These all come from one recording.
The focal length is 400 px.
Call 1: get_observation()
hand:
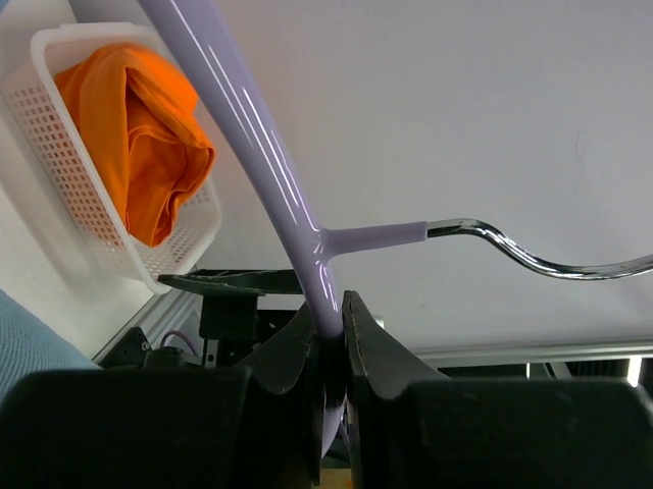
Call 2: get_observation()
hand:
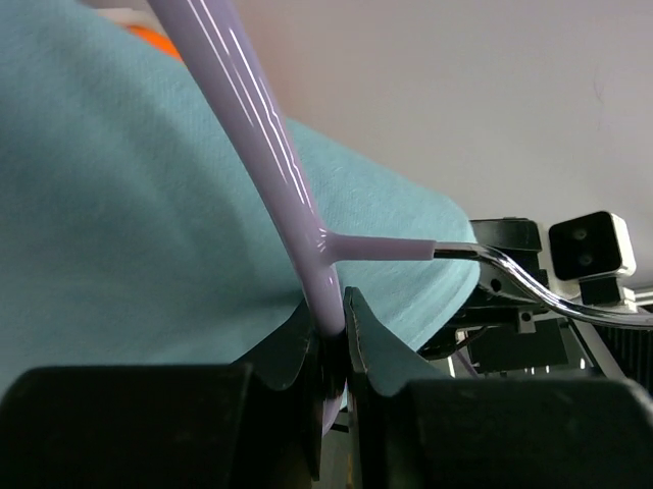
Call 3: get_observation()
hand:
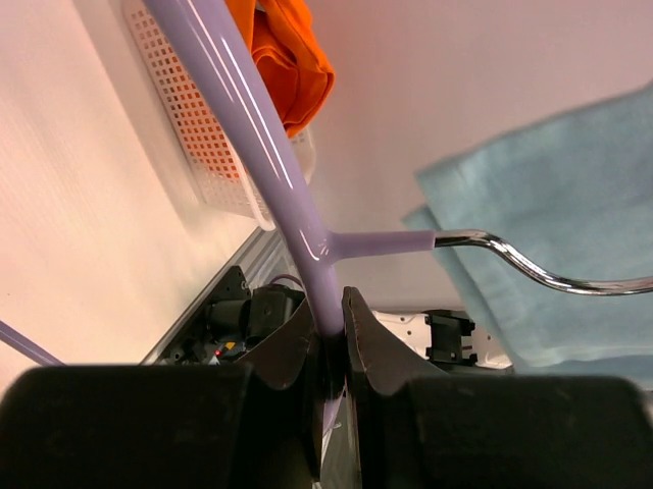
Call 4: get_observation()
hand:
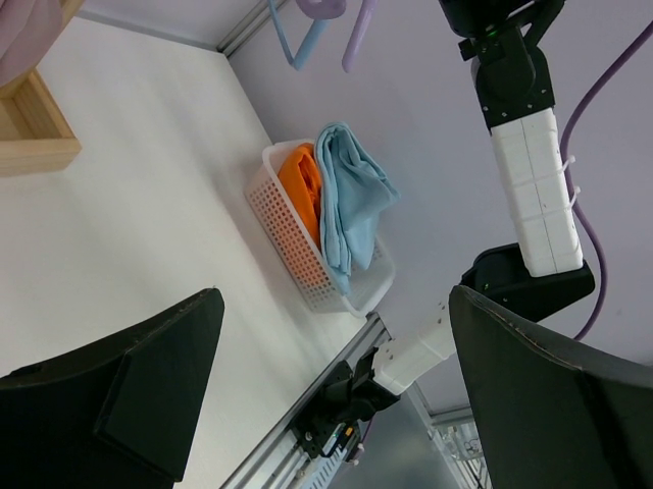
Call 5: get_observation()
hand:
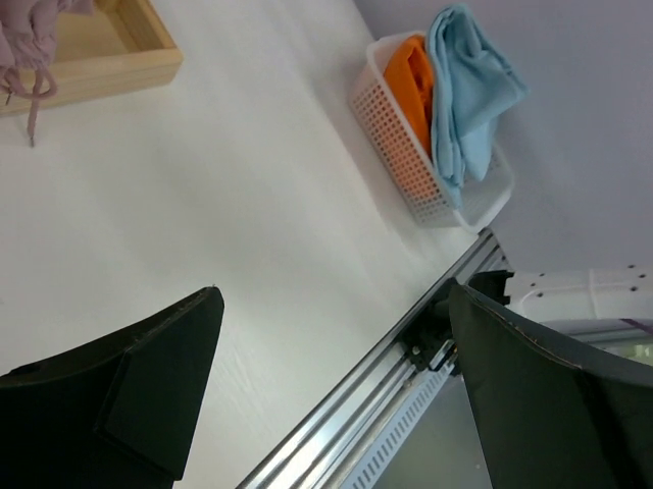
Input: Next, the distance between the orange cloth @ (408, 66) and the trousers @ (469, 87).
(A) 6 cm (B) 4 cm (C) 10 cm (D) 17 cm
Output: (C)
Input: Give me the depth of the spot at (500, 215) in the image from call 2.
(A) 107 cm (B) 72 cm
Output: (B)
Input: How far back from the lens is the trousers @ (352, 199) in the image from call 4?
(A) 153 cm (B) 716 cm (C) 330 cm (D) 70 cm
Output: (D)
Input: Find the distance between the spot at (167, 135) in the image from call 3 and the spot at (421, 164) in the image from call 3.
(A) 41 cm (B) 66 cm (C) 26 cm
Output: (A)
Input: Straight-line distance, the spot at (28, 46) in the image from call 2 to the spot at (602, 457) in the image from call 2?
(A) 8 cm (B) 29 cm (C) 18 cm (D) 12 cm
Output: (C)
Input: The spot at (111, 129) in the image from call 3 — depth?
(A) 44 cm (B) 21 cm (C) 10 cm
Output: (A)
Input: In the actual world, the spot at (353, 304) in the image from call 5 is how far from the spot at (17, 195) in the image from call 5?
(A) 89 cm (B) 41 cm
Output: (B)
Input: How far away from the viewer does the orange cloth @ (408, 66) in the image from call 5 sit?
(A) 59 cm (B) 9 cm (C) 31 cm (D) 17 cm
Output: (A)
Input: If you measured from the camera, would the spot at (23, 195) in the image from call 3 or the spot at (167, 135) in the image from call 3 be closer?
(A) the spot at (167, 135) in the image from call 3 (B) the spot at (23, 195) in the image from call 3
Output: (B)
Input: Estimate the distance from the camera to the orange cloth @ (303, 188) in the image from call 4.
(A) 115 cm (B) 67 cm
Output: (B)
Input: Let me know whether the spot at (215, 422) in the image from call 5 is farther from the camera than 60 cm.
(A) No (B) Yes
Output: (A)
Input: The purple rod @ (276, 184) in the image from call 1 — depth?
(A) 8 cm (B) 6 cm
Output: (A)
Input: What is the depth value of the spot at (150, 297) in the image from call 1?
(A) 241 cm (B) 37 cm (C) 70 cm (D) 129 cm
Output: (C)
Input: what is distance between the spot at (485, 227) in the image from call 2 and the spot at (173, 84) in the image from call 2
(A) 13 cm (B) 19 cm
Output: (B)
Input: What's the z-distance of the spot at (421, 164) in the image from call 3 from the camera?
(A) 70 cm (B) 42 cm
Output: (A)
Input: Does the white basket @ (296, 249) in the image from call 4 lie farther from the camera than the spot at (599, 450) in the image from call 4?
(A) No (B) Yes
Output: (B)
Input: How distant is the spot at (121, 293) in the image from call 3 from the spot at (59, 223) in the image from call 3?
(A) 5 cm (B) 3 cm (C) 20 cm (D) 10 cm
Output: (D)
